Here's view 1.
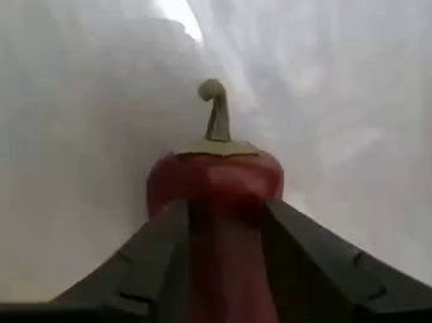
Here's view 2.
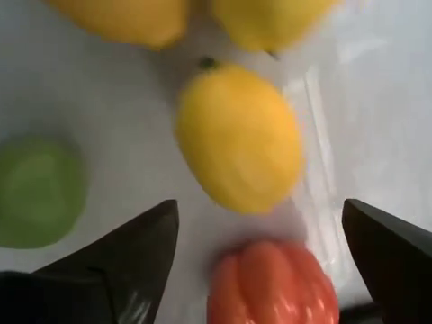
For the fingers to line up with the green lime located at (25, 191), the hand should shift 9 centimetres left.
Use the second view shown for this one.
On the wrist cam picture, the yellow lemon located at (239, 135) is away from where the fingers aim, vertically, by 3 centimetres up.
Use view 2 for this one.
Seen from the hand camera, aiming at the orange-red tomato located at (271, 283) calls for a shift down.
